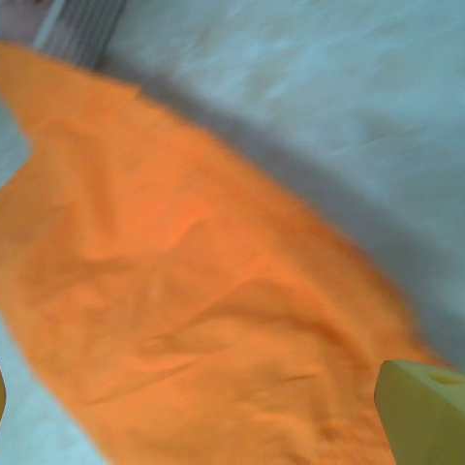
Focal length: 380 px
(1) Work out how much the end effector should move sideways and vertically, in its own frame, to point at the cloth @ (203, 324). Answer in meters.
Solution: right 0.01 m; down 0.12 m
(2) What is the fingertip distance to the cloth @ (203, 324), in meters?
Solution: 0.20 m
